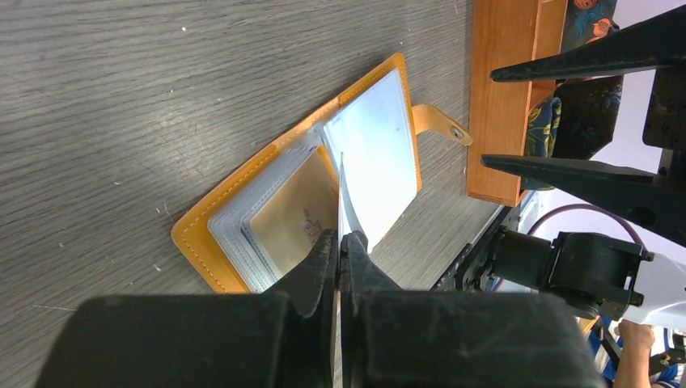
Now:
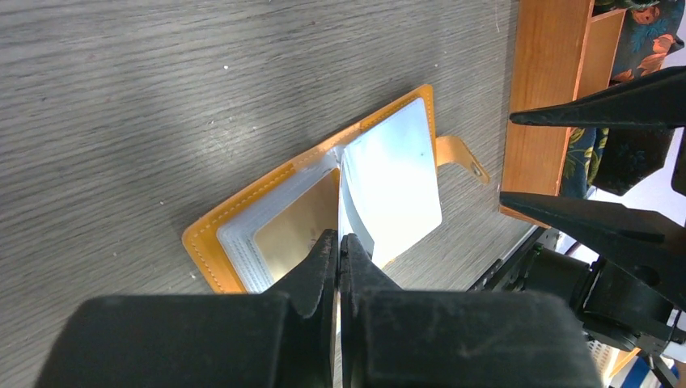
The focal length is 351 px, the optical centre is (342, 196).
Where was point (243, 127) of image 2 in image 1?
[207, 98]
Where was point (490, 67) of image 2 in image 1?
[451, 48]
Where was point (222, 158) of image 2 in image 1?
[185, 133]
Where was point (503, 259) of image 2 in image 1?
[472, 243]
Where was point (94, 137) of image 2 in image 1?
[26, 102]
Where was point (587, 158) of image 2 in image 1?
[546, 135]
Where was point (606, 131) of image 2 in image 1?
[559, 111]
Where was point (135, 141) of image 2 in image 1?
[80, 110]
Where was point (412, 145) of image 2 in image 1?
[384, 122]
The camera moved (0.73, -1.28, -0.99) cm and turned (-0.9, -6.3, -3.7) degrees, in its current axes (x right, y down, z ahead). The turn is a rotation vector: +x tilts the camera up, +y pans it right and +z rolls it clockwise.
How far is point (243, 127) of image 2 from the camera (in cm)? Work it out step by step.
Same point in image 1: (207, 98)
Lens distortion: small
Without the rotation = (207, 98) rotated by (0.9, 6.3, 3.7) degrees = (256, 88)
Parallax in y = 88 − 127 = -39 px
Pixels from centre = 88 − 196 = -108 px
Depth = (focal length × move down − pixels from centre × move ahead) / parallax = (351 × (-1.28) − (-108) × (-0.99)) / (-39) = (-449.28 − 106.92) / (-39) = -556.2 / (-39) = 14.3 cm
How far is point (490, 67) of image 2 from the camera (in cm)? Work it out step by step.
Same point in image 1: (451, 48)
Lens distortion: small
Without the rotation = (451, 48) rotated by (0.9, 6.3, 3.7) degrees = (506, 44)
Parallax in y = 44 − 67 = -23 px
Pixels from centre = 44 − 196 = -152 px
Depth = (focal length × move down − pixels from centre × move ahead) / parallax = (351 × (-1.28) − (-152) × (-0.99)) / (-23) = (-449.28 − 150.48) / (-23) = -599.76 / (-23) = 26.1 cm
